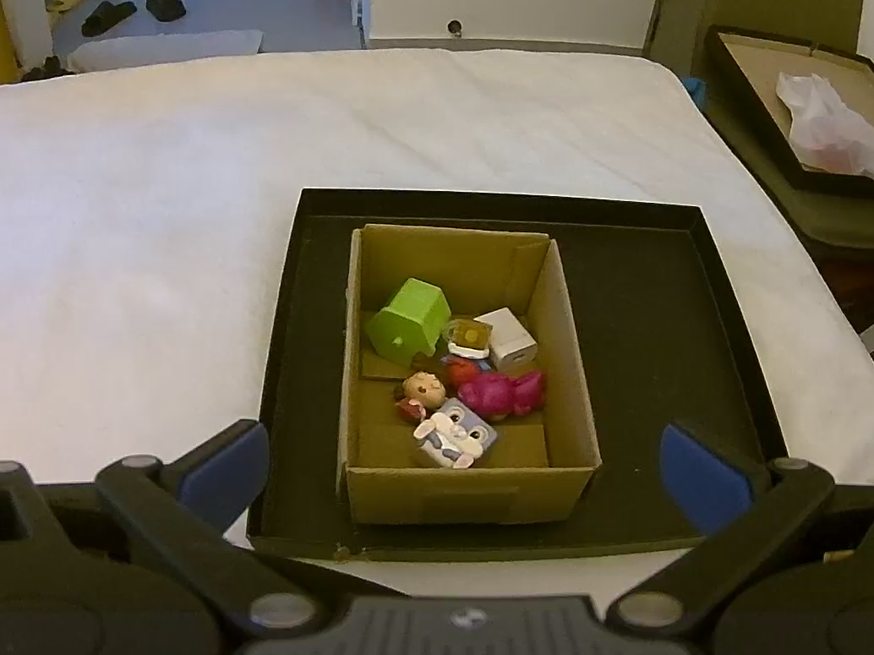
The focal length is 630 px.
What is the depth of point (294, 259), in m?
0.563
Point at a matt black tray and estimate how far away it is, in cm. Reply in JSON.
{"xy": [652, 322], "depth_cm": 56.6}
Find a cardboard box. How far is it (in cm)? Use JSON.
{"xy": [562, 304], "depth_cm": 45.0}
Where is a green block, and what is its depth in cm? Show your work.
Location: (406, 318)
Opposite edges: (382, 356), (444, 293)
Size in pixels = sqrt((444 - 382)^2 + (356 - 293)^2) = 88 px
Actual size: about 7.0 cm
Distance from the camera = focal length * actual size / size in pixels = 630 * 7.0 / 88 = 50.1 cm
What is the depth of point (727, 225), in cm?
68.5
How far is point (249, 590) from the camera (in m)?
0.060
